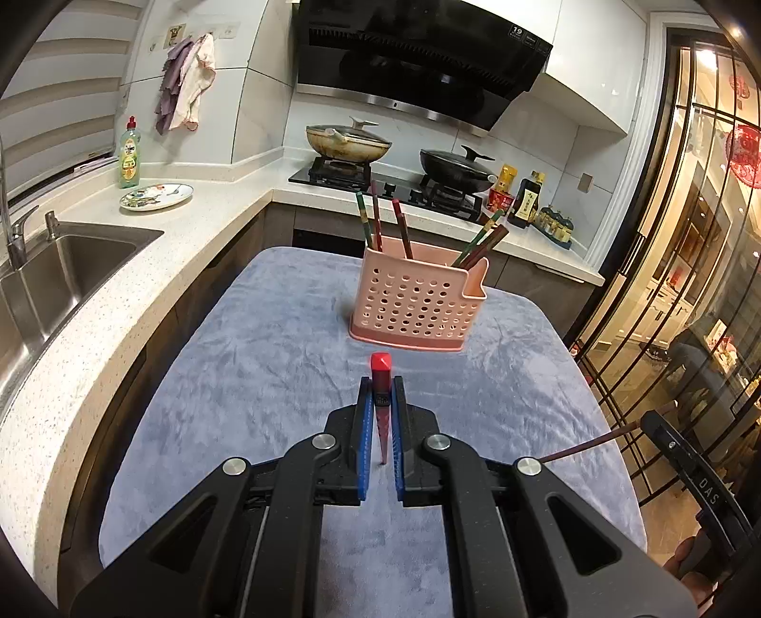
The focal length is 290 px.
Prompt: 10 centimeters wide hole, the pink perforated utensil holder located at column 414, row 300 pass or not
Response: No.

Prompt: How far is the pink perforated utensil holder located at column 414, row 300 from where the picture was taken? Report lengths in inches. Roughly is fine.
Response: 15 inches.

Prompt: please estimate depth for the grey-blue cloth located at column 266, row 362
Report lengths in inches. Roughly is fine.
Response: 14 inches.

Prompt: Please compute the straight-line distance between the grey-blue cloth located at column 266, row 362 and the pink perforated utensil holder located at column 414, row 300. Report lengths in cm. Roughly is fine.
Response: 21 centimeters.

